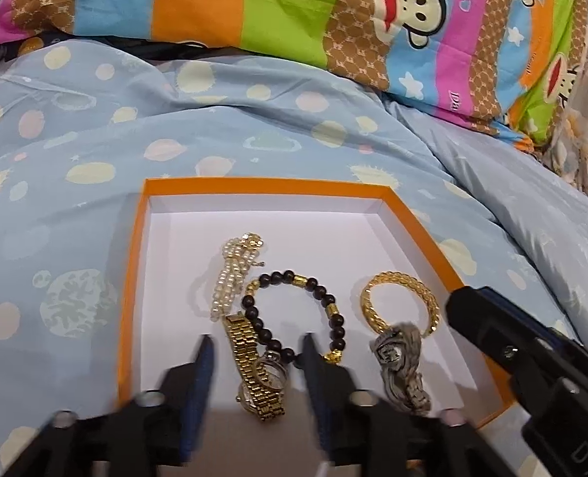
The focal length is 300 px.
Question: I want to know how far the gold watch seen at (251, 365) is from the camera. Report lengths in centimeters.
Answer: 13.9 centimeters

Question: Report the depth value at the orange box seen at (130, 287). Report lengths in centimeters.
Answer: 13.6 centimeters

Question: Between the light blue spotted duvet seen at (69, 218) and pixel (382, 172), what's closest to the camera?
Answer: the light blue spotted duvet seen at (69, 218)

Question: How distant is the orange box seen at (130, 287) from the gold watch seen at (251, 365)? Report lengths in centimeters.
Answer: 7.3 centimeters

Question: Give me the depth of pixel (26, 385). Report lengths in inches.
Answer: 3.8 inches

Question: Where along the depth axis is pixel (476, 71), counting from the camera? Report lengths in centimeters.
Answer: 57.4 centimeters

